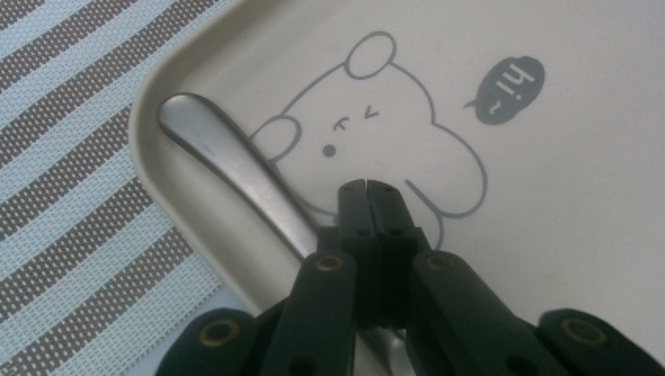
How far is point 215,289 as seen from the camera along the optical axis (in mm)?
112

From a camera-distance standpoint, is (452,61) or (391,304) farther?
(452,61)

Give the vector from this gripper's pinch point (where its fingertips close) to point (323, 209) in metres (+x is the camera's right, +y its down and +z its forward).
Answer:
(-0.013, 0.000, 0.001)

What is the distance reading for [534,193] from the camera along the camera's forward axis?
11.7 cm

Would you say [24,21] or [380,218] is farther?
[24,21]

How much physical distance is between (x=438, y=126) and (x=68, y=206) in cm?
13.1

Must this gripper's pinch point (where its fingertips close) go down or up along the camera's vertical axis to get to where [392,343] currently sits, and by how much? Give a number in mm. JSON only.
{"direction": "down", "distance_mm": 32}

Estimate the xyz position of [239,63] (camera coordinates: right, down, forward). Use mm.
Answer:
(-34, -45, 122)

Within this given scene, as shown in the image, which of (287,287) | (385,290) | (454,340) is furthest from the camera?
(287,287)

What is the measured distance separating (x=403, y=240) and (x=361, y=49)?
7.9cm

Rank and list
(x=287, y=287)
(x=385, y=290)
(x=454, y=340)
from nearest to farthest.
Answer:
(x=454, y=340) < (x=385, y=290) < (x=287, y=287)

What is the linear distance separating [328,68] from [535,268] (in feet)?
0.326

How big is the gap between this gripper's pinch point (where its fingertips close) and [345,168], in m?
0.016

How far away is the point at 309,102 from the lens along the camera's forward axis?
0.395 ft

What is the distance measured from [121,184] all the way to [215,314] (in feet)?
0.269

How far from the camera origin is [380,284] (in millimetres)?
77

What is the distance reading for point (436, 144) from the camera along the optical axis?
11.9cm

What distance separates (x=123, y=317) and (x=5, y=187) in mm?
61

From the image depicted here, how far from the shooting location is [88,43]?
0.126 meters

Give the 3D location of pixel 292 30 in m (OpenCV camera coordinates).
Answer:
(-0.015, -0.058, 0.124)

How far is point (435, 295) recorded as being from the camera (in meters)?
0.062

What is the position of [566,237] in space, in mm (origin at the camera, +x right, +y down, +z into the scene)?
(80, 17, 115)

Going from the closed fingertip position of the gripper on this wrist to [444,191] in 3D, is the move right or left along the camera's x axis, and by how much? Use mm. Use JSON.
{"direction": "right", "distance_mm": 29}

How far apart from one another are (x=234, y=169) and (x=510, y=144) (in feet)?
0.317

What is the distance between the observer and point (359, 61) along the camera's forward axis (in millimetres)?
123

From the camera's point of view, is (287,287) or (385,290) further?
(287,287)

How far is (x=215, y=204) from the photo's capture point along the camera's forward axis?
0.373 feet
